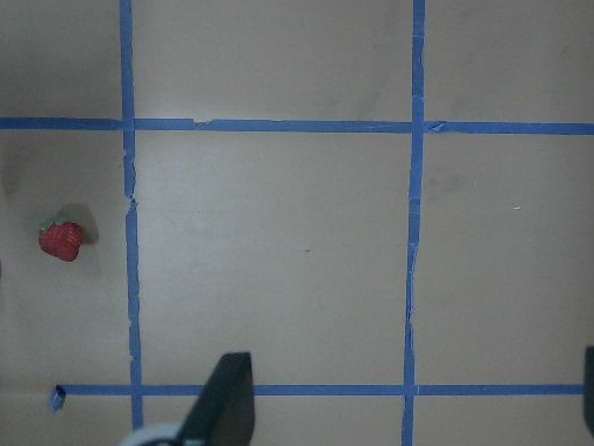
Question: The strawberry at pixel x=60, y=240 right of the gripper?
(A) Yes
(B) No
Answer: B

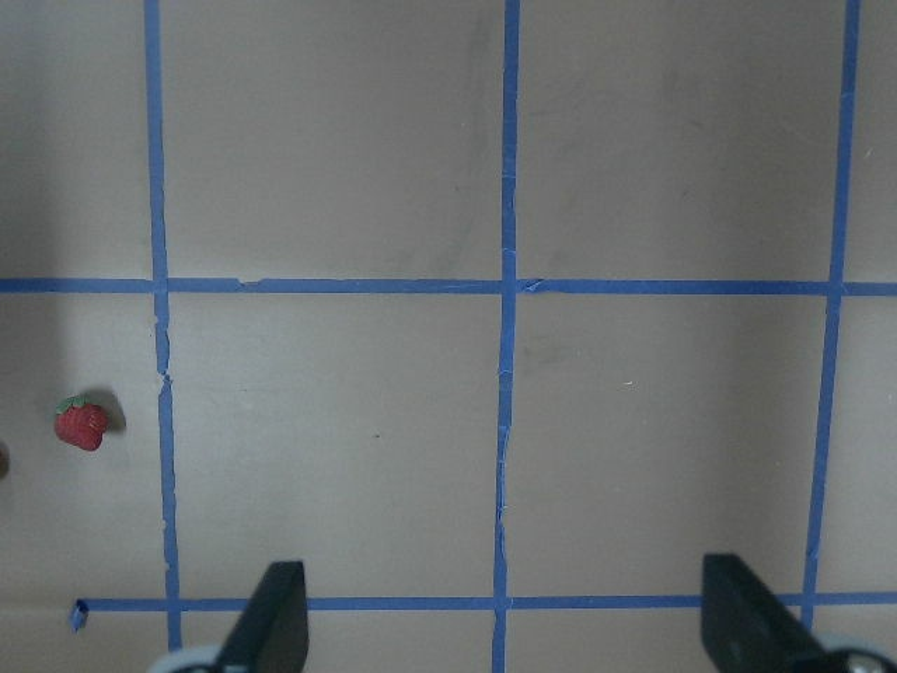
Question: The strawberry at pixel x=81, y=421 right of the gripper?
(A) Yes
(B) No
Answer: B

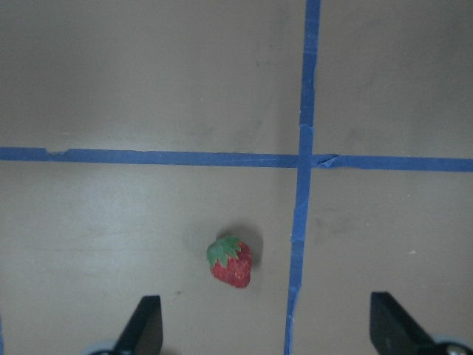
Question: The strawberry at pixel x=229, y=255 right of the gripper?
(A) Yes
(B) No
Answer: B

